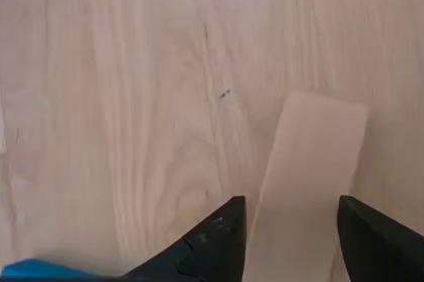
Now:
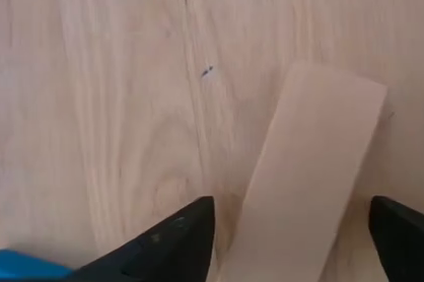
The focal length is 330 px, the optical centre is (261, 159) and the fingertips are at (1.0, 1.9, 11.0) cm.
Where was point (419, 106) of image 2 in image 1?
[405, 125]
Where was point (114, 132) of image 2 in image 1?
[140, 150]
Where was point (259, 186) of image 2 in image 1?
[268, 194]
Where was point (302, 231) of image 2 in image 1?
[308, 232]
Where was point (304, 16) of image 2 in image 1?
[308, 52]
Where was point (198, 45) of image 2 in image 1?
[217, 73]
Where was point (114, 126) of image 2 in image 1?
[140, 145]
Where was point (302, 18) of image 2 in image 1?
[306, 54]
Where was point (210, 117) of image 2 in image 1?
[227, 134]
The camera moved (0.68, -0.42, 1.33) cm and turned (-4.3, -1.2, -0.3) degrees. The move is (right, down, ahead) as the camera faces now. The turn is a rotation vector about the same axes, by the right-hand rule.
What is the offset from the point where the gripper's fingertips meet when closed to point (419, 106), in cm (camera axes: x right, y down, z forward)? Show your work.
Same point in image 1: (405, 125)
Lens distortion: small
Without the rotation = (405, 125) rotated by (4.3, 1.2, 0.3) degrees = (415, 100)
Shift in y = 100 - 106 = -6 px, too small to triangulate
Depth ≈ 9.6 cm
Right of the camera = (x - centre x) × depth / focal length = (419 - 261) × 9.6 / 330 = 4.6 cm
Down from the camera = (y - centre y) × depth / focal length = (106 - 159) × 9.6 / 330 = -1.5 cm
Offset = (right, down, depth) - fingertips = (4.6, -1.5, 9.6) - (1.0, 1.9, 11.0) = (3.6, -3.4, -1.4) cm
Would closing now pinch that exact spot? no
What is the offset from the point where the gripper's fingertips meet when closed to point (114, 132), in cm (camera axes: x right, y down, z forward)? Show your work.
Same point in image 1: (140, 150)
Lens distortion: small
Without the rotation = (140, 150) rotated by (4.3, 1.2, 0.3) degrees = (147, 125)
Shift in x = 147 - 114 = 33 px
Pixels from centre = 147 - 261 = -114 px
Depth = (focal length × move right - pixels from centre × move ahead) / shift = (330 × 0.68 - (-114) × 1.33) / 33 = (224.4 - (-151.62)) / 33 = 376.02 / 33 = 11.4 cm
Right of the camera = (x - centre x) × depth / focal length = (114 - 261) × 11.4 / 330 = -5.1 cm
Down from the camera = (y - centre y) × depth / focal length = (132 - 159) × 11.4 / 330 = -0.9 cm
Offset = (right, down, depth) - fingertips = (-5.1, -0.9, 11.4) - (1.0, 1.9, 11.0) = (-6.1, -2.8, 0.4) cm
Would closing now pinch that exact spot? no
